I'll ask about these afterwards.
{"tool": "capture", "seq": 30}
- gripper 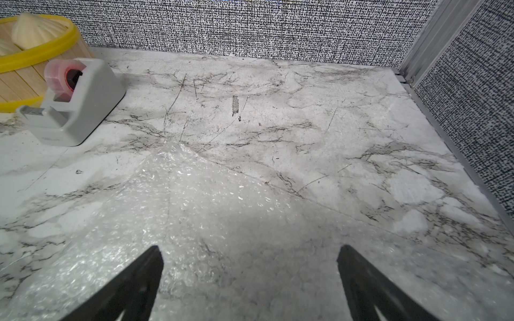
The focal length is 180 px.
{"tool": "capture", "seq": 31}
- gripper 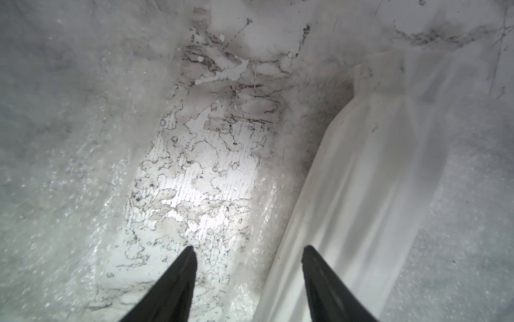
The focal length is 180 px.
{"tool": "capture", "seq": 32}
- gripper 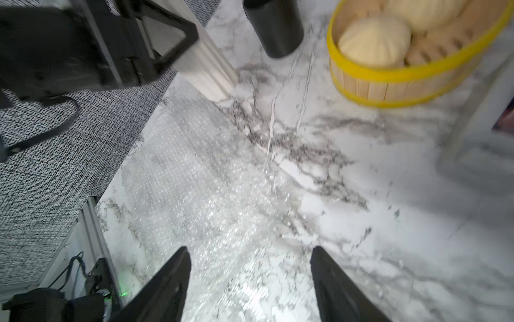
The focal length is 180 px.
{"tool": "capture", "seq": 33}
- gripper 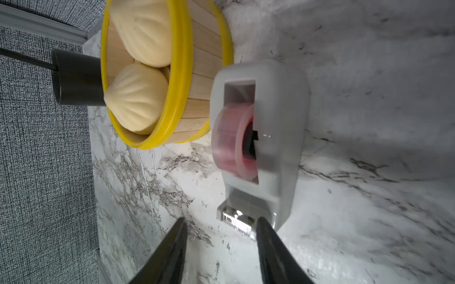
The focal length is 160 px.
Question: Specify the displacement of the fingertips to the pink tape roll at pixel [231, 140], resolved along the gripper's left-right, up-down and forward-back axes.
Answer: 0.5 cm to the right; 4.6 cm up; 1.9 cm forward.

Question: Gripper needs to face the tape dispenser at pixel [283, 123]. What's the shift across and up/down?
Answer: 3.5 cm to the right; 5.4 cm up.

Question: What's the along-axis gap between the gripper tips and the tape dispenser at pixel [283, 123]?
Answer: 2.4 cm.

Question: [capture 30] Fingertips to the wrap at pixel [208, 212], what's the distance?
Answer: 9.2 cm.

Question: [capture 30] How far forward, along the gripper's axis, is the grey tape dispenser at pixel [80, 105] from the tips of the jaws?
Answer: 15.3 cm.

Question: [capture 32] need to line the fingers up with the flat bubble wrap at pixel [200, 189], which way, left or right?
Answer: Left.

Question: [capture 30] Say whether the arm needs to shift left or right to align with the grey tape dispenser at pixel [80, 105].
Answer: Left.

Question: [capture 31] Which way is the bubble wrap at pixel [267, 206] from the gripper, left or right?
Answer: Right.

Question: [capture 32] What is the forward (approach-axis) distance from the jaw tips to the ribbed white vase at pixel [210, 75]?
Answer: 18.6 cm.

